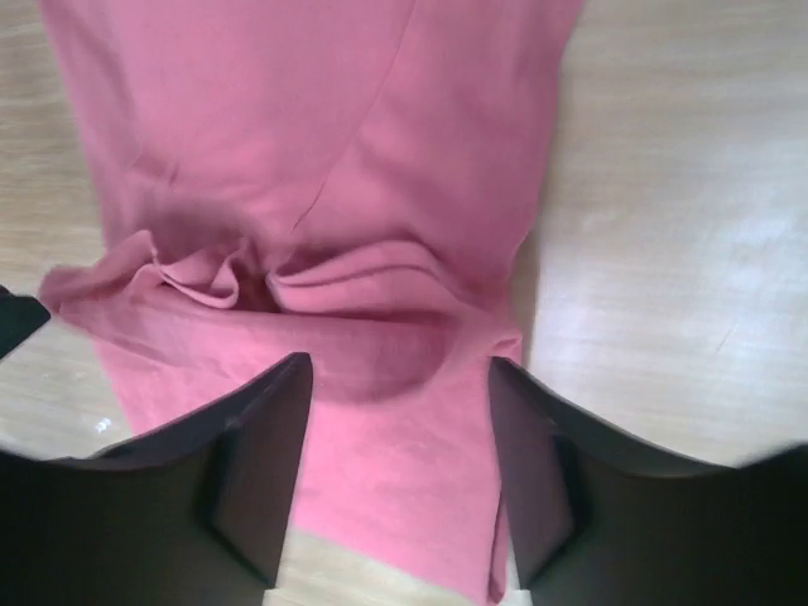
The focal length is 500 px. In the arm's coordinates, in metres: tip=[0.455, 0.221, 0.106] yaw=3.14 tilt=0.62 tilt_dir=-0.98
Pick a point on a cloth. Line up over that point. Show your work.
Cloth: at (316, 169)
Going straight down, the gripper lands at: (458, 291)
Gap right in the picture ≈ -0.071 m
Gap up in the picture ≈ 0.045 m
Picture right, in the arm's axes = (cos(yaw), sin(yaw)) = (cos(3.14), sin(3.14)) = (-1.000, 0.002)
Picture up, in the arm's axes = (-sin(yaw), cos(yaw)) = (-0.002, -1.000)
Move = gap right × picture right + gap up × picture up = -0.071 × (-1.000, 0.002) + 0.045 × (-0.002, -1.000) = (0.071, -0.045) m
New position = tip + move = (0.455, 0.221) + (0.071, -0.045) = (0.526, 0.176) m
Distance to move = √(0.071² + (-0.045)²) = 0.084 m
Lined up already (within 0.02 m)? 0.084 ≥ 0.02, so no
